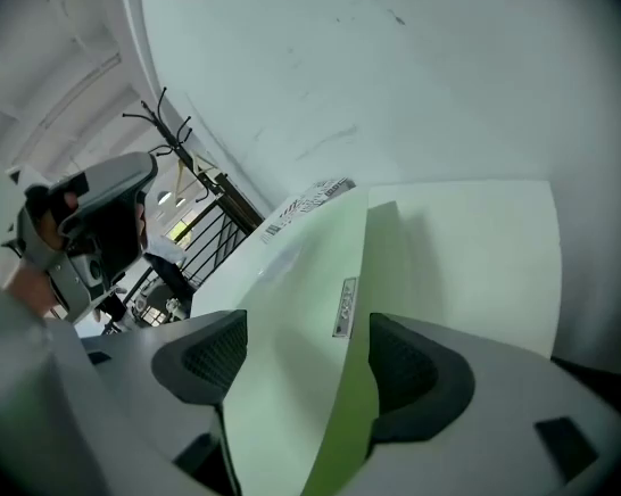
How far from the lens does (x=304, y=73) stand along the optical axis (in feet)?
0.797

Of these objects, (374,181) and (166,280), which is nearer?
(374,181)

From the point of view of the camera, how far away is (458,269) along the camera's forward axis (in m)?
0.159

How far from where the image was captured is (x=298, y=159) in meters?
0.502

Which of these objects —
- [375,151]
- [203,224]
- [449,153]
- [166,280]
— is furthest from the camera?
[203,224]

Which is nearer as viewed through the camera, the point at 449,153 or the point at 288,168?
the point at 449,153

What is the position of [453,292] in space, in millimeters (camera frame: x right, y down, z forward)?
(148, 50, 151)

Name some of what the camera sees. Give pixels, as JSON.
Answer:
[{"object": "curved green cover", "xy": [305, 275]}, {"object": "small label", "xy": [345, 310]}]

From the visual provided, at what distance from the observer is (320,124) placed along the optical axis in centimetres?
33.6

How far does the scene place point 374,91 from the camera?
0.205m

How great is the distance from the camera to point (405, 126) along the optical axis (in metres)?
0.223

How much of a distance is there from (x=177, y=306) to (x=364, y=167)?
1.876m

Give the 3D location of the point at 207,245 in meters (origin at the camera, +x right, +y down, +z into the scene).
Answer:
(-1.689, -0.023, 2.587)

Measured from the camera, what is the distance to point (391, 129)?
0.243 metres

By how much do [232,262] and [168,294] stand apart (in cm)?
178.8

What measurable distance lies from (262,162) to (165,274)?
1.200 metres

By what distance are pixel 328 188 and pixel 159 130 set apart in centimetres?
101.4

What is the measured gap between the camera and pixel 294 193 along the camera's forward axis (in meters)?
0.728
